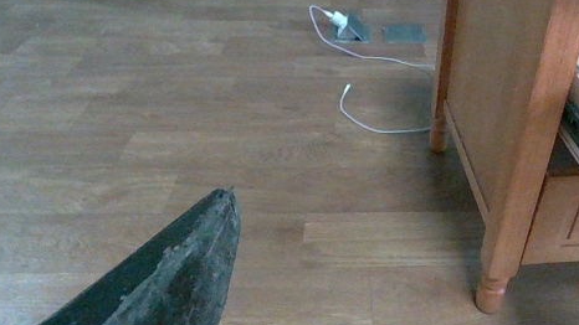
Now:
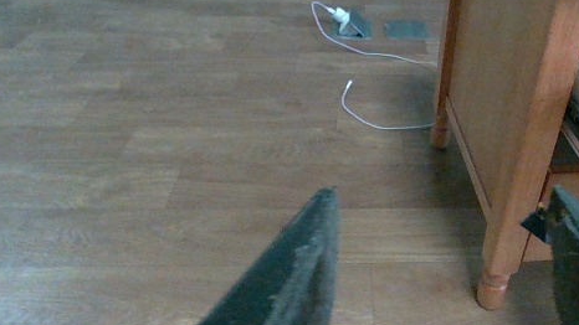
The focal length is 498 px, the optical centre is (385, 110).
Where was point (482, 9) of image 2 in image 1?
[479, 13]
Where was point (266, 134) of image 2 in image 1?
[264, 138]
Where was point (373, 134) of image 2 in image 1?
[371, 138]
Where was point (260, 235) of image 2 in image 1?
[258, 239]
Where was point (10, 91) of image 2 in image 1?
[8, 96]
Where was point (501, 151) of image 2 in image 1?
[499, 155]
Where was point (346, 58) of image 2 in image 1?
[344, 62]
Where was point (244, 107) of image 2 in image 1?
[242, 111]
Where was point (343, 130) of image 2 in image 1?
[341, 134]
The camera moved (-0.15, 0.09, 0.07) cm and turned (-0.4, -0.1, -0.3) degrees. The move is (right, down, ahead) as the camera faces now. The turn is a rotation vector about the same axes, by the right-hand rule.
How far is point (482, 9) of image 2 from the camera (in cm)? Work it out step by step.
Same point in image 1: (479, 13)
Lens distortion: small
Without the rotation = (479, 13) rotated by (0.4, 0.1, 0.3) degrees = (481, 10)
Parallax in x = 481 - 482 = -1 px, too small to triangulate
Depth by eye: about 63.9 cm
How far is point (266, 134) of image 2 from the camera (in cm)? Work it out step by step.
Same point in image 1: (264, 138)
Lens distortion: small
Without the rotation = (264, 138) rotated by (0.4, 0.1, 0.3) degrees = (265, 134)
Parallax in x = 265 - 266 = -1 px, too small to triangulate
Depth by eye: about 101.8 cm
